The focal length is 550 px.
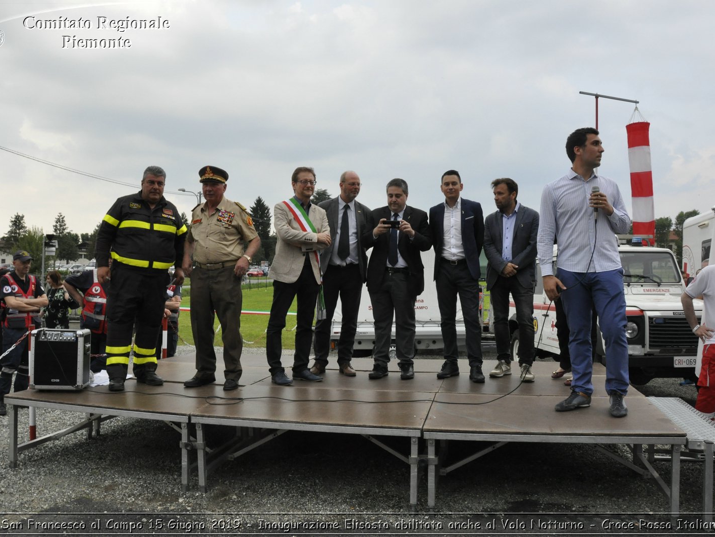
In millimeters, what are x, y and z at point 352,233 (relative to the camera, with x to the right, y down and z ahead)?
(-49, -346, 5407)

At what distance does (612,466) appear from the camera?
186 inches

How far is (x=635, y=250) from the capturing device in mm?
7961

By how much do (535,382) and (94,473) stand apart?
156 inches

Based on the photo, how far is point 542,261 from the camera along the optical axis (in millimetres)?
4078

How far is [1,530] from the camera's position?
3449mm

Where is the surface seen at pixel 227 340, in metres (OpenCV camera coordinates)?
(-1.18, 0.65, 4.99)

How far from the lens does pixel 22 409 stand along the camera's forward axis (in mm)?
7536

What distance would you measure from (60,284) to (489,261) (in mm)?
6614

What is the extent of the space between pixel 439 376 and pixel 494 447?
1.66 m

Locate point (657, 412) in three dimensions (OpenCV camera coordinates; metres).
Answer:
(2.18, 1.04, 3.98)

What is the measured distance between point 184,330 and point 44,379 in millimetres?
13259

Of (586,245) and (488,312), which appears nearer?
(586,245)

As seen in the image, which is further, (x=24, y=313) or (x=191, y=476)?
(x=24, y=313)

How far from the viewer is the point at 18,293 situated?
6.95m

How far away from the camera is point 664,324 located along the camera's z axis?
263 inches

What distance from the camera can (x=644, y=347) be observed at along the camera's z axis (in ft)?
21.9

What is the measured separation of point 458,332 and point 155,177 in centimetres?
718

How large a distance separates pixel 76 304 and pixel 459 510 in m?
6.45

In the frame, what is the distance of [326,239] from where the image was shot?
16.4 feet

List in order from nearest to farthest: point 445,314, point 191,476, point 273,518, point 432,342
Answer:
point 273,518
point 191,476
point 445,314
point 432,342

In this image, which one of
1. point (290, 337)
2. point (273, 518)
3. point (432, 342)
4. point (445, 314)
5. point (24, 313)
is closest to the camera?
point (273, 518)

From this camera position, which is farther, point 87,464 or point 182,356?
point 182,356
